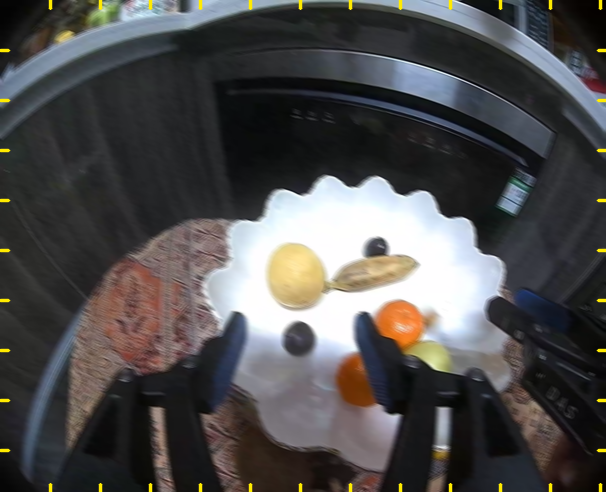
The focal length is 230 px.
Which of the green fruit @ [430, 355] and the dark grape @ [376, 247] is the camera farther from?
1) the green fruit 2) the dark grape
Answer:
2
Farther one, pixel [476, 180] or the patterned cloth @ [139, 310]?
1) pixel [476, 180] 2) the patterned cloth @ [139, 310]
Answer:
1
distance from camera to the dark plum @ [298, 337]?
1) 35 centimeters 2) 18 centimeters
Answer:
2
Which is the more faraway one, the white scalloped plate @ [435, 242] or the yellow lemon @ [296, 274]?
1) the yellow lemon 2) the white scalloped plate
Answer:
2
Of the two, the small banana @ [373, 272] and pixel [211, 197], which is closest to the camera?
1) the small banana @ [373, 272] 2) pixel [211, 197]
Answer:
1
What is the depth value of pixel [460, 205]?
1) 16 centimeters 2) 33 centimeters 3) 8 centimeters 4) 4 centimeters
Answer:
2
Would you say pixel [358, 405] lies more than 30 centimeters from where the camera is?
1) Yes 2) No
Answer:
2
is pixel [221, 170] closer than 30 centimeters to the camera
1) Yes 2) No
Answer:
2
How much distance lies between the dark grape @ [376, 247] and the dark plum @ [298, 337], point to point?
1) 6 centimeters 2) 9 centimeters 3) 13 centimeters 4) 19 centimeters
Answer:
3
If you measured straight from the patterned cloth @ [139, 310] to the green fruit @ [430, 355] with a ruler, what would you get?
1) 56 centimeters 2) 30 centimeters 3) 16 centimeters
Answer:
2
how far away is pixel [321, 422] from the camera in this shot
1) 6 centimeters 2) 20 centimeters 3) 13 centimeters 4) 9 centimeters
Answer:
3
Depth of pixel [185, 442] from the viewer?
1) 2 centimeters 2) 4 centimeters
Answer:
2
